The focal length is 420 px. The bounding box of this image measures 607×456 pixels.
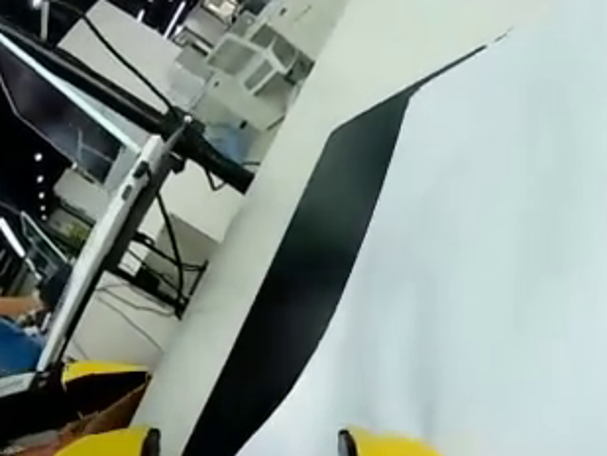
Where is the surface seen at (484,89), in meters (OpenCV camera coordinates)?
(0.110, -0.082, 0.222)

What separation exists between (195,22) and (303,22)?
3.008 meters

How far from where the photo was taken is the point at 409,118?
0.933 ft

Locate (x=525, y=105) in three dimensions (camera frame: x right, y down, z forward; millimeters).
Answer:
(114, -63, 183)

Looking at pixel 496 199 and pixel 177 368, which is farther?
pixel 177 368

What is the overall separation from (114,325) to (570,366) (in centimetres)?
173.3

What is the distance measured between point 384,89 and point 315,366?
0.250m

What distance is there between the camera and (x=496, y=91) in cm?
21.1

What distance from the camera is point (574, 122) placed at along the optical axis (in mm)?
149

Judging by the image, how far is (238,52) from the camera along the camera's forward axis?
299.0cm

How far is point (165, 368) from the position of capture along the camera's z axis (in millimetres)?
401

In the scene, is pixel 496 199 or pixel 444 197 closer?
pixel 496 199

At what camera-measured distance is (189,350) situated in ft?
1.227

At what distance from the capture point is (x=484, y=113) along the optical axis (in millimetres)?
211

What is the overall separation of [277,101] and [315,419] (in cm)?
334.2

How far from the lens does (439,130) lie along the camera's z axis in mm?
243

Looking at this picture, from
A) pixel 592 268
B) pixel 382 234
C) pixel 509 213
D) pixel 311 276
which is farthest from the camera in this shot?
pixel 311 276

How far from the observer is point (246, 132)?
13.140 ft

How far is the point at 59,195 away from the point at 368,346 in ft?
18.639

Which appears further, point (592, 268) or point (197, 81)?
point (197, 81)

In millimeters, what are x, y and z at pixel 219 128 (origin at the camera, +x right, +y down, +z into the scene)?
(-818, -995, 3994)

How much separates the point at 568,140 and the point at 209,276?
390mm

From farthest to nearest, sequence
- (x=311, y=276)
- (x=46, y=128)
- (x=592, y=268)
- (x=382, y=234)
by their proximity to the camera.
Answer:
1. (x=46, y=128)
2. (x=311, y=276)
3. (x=382, y=234)
4. (x=592, y=268)
